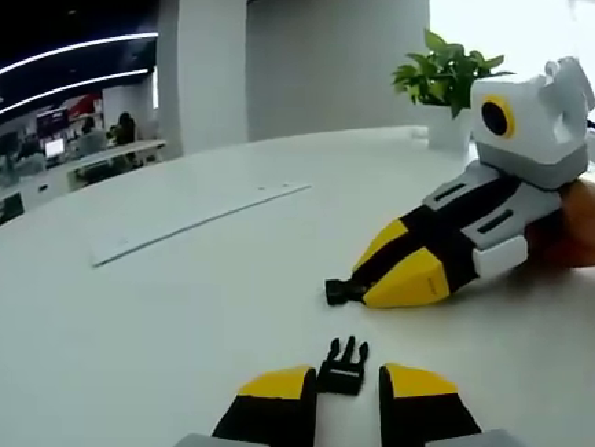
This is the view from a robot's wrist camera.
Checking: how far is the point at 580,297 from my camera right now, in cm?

About 13.1 cm.

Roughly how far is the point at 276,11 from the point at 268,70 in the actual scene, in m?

About 0.764 m.

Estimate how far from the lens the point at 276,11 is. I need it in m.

About 2.768 m.

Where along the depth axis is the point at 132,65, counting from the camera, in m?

About 4.564 m.

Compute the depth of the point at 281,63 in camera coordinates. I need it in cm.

About 298.8 cm.

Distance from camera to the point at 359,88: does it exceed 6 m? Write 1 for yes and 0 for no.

0

